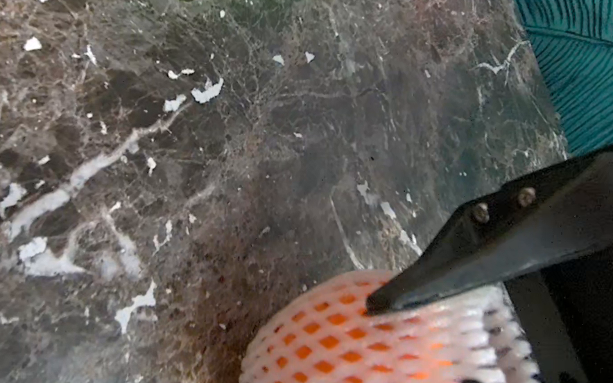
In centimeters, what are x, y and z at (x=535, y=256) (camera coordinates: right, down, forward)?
(5.7, 1.5, 13.6)

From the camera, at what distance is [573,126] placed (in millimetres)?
704

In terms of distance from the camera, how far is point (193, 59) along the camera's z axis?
0.663 feet

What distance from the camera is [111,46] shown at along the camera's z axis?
0.170m

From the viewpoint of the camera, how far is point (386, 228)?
29.5 centimetres

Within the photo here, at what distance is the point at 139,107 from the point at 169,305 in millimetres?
72

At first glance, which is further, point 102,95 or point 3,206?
point 102,95

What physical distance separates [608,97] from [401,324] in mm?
656

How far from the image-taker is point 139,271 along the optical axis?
16.4 centimetres

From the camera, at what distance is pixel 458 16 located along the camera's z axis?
46.8 centimetres

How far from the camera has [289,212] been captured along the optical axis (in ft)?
0.761

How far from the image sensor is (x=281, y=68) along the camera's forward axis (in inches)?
9.81

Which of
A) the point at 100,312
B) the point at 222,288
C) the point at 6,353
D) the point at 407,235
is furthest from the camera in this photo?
the point at 407,235

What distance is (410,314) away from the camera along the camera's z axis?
0.141 metres

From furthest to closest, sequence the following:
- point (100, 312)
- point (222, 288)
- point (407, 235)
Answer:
point (407, 235) > point (222, 288) > point (100, 312)

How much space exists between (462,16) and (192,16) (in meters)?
0.345

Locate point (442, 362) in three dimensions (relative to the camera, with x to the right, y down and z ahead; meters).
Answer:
(0.034, 0.041, 0.137)

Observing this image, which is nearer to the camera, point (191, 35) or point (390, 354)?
point (390, 354)

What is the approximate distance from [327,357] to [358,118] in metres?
0.180

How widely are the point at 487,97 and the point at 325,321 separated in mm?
380

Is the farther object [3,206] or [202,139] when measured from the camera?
[202,139]

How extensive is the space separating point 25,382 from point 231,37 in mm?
162

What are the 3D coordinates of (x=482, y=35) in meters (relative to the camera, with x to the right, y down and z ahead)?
(0.173, -0.152, 0.506)
